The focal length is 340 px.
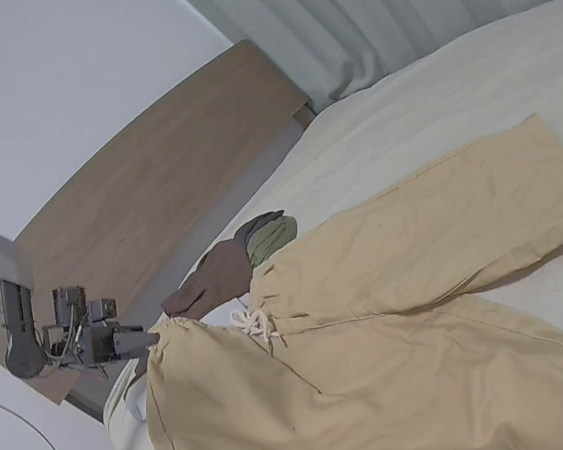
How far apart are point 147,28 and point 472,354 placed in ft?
5.272

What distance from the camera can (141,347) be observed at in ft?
1.387

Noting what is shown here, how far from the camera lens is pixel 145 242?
3.526ft

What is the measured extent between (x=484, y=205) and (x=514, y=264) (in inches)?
3.95

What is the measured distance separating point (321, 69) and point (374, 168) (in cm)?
93.9

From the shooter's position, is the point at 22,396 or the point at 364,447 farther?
the point at 22,396

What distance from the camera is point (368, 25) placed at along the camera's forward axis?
1203mm

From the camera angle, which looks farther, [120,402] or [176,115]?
[176,115]

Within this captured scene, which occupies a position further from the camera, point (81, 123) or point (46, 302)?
point (81, 123)

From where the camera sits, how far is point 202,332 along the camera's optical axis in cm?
37.7

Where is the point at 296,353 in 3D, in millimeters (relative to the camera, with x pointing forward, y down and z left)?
(353, 137, -16)

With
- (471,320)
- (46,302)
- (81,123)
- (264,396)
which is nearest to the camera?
(471,320)

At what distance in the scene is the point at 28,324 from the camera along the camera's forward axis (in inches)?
16.71

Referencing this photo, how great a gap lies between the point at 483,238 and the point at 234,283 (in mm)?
440

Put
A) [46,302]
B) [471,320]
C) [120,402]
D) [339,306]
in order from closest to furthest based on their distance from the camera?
[471,320] < [339,306] < [120,402] < [46,302]

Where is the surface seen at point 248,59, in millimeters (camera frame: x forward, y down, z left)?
(1459, -714, 144)

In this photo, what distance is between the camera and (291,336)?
38.3 centimetres

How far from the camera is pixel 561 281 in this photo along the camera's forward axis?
198 mm

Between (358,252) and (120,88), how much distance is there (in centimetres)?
120.5

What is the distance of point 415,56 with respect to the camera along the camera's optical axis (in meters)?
1.207

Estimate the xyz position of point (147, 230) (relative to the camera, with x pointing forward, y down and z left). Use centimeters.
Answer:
(108.9, 0.5, 43.2)

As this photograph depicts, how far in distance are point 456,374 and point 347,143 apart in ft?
2.472

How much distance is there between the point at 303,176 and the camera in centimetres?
93.7
